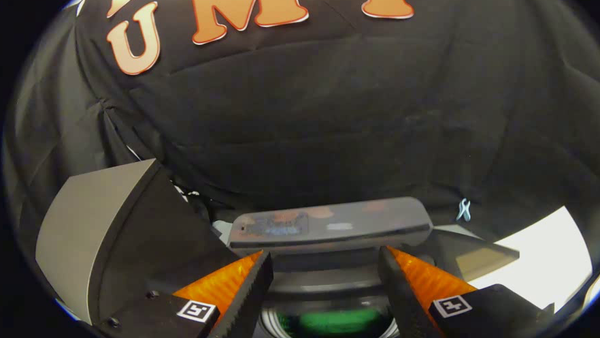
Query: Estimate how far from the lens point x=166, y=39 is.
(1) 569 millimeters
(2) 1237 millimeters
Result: 1
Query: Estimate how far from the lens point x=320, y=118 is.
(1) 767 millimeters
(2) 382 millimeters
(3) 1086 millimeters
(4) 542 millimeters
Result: 1
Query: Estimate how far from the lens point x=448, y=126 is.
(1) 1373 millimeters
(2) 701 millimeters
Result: 2
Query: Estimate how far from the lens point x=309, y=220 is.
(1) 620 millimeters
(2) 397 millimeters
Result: 2
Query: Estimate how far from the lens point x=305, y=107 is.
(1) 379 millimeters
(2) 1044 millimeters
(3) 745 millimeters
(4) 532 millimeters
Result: 3
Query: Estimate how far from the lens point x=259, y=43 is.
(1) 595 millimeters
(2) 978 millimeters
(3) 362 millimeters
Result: 1
